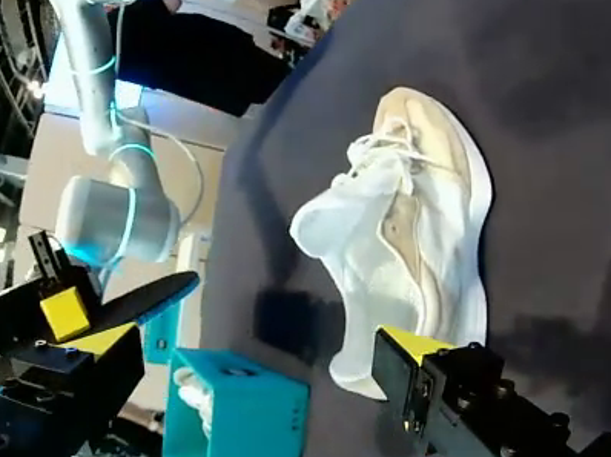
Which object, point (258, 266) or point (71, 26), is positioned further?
point (258, 266)

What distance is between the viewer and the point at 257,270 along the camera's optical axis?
26.23 inches

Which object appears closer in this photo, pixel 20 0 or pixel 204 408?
pixel 204 408

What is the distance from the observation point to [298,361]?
1.529ft

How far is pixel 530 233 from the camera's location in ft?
0.700

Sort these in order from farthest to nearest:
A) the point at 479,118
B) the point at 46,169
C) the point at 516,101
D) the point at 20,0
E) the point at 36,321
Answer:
the point at 20,0, the point at 46,169, the point at 479,118, the point at 516,101, the point at 36,321

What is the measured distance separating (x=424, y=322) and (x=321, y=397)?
0.266 meters

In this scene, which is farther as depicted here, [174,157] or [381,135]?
[174,157]

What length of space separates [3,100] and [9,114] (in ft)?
1.113

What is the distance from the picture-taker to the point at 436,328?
20.0cm

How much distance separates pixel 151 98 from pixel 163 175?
0.562 meters

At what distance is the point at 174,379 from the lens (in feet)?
2.080

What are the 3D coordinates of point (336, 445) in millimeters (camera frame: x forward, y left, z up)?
(343, -50, -273)

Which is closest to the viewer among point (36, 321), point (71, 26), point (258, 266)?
point (36, 321)

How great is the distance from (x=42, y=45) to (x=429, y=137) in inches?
271.12

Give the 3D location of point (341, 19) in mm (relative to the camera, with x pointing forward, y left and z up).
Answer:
(520, -82, 391)

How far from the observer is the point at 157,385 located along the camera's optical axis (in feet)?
6.816

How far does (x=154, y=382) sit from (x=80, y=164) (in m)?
1.685

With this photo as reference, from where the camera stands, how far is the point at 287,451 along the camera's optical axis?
384 millimetres

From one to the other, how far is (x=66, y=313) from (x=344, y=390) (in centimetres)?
32.3

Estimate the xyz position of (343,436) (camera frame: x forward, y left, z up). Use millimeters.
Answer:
(339, -55, -255)

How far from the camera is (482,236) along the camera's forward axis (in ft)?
0.834

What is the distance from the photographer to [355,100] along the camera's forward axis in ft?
1.499
